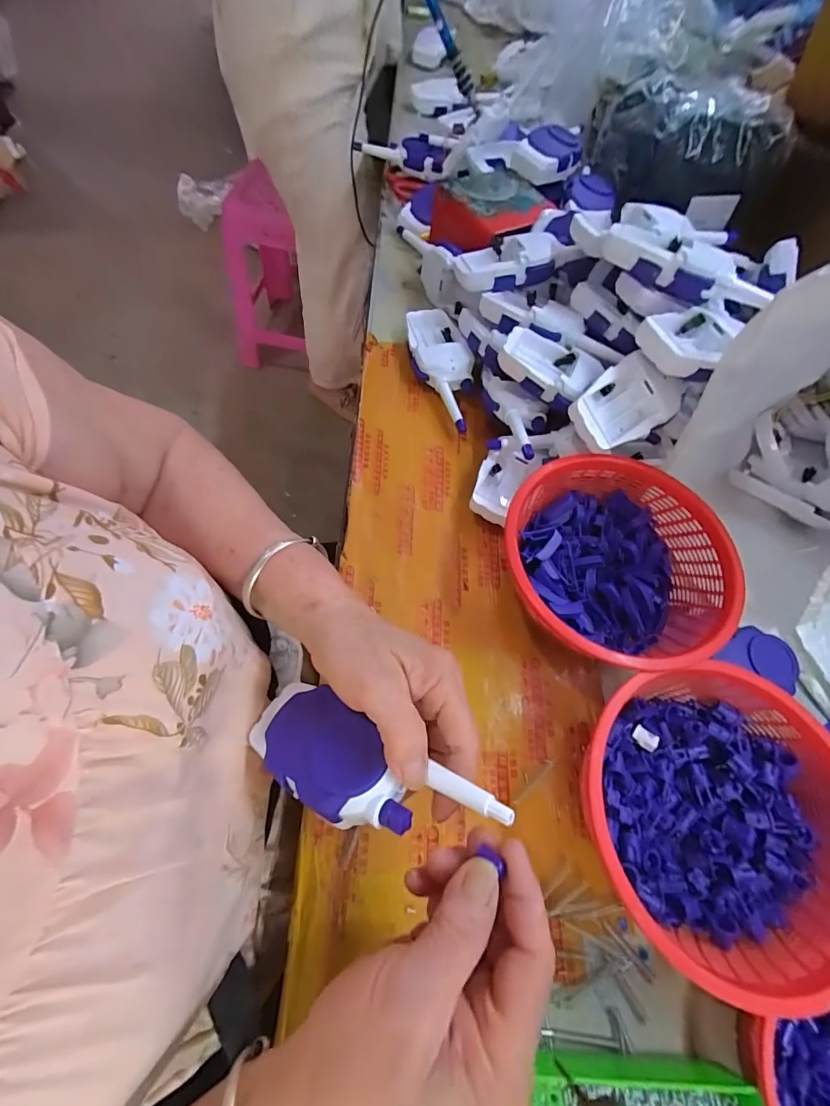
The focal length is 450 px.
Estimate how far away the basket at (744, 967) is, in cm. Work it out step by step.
Edge pixels: (713, 660), (713, 997)
Real size ≈ 22.7 cm
Size in the image = 997 - 660 = 337 px
Depth = focal length * real size / size in the image = 450 * 22.7 / 337 = 30.3 cm
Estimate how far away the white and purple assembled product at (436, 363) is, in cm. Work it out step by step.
Edge pixels: (410, 312), (464, 433)
Real size ≈ 14.8 cm
Size in the image = sqrt((464 - 410)^2 + (433 - 312)^2) = 133 px
Depth = focal length * real size / size in the image = 450 * 14.8 / 133 = 50.1 cm
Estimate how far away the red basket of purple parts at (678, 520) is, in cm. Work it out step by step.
Edge pixels: (507, 562), (741, 562)
Real size ≈ 19.7 cm
Size in the image = 741 - 507 = 234 px
Depth = focal length * real size / size in the image = 450 * 19.7 / 234 = 37.9 cm
